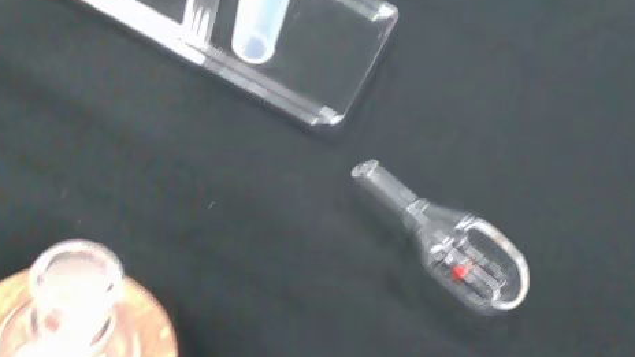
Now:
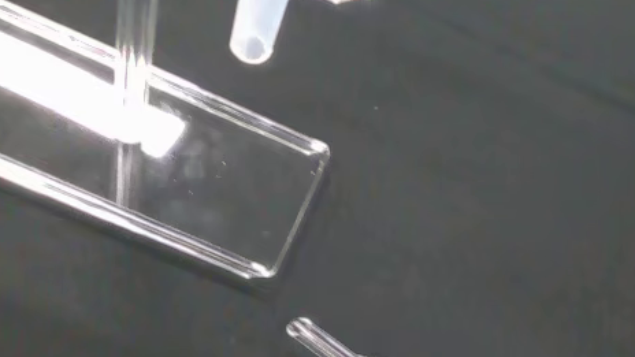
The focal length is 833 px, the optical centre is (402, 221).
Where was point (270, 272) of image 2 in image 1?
[335, 120]
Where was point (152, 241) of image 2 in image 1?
[225, 80]
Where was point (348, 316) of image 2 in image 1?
[408, 169]
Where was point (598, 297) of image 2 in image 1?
out of view
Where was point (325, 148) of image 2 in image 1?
[392, 14]
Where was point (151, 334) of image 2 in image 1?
[225, 160]
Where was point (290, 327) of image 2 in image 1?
[355, 170]
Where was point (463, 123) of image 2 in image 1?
[524, 8]
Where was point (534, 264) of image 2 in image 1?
[585, 144]
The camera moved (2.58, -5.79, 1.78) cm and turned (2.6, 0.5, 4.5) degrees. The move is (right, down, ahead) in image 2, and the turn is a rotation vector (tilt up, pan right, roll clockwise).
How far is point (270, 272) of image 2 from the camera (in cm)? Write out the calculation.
Same point in image 1: (335, 120)
Lens distortion: small
Corrected for the turn = (335, 120) rotated by (-2.6, -0.5, -4.5) degrees = (322, 164)
Parallax in y = 164 − 272 = -108 px
Pixels from centre = 164 − 221 = -57 px
Depth = (focal length × move down − pixels from centre × move ahead) / parallax = (833 × (-5.79) − (-57) × 1.78) / (-108) = (-4823.07 − (-101.46)) / (-108) = -4721.61 / (-108) = 43.7 cm
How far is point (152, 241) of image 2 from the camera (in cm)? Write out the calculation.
Same point in image 1: (225, 80)
Lens distortion: small
Corrected for the turn = (225, 80) rotated by (-2.6, -0.5, -4.5) degrees = (210, 133)
Parallax in y = 133 − 241 = -108 px
Pixels from centre = 133 − 221 = -88 px
Depth = (focal length × move down − pixels from centre × move ahead) / parallax = (833 × (-5.79) − (-88) × 1.78) / (-108) = (-4823.07 − (-156.64)) / (-108) = -4666.43 / (-108) = 43.2 cm
